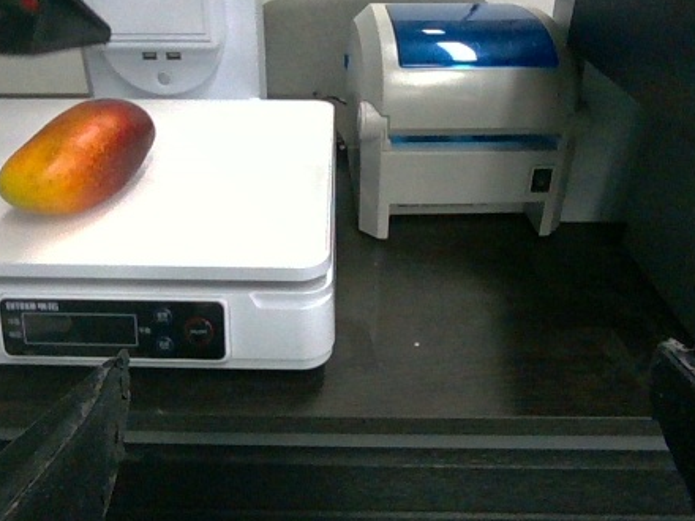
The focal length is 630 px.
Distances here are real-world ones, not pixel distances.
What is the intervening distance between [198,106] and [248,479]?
1.101ft

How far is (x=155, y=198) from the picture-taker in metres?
0.421

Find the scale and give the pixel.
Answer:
(234, 202)

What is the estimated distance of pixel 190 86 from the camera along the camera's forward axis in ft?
2.133

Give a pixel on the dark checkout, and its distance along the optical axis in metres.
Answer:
(485,314), 0.473 metres

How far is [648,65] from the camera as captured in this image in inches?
14.56

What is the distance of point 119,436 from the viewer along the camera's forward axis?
0.097 m

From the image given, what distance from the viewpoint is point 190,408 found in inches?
15.04

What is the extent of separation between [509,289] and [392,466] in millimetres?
170

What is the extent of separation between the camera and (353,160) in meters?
0.573

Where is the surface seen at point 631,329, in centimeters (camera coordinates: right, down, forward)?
(20.0, 4.8, 46.1)

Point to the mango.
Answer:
[78, 155]

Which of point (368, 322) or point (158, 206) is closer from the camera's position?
point (158, 206)

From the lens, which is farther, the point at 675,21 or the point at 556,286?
the point at 556,286

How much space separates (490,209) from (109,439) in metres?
0.493

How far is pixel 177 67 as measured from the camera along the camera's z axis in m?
0.635

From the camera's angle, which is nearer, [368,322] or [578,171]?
[368,322]

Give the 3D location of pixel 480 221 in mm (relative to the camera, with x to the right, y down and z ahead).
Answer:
(120, -36, 583)

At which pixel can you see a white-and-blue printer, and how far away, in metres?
(462, 108), 0.487 metres

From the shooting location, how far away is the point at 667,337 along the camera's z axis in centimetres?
45.4

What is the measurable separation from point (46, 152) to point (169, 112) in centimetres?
20.1
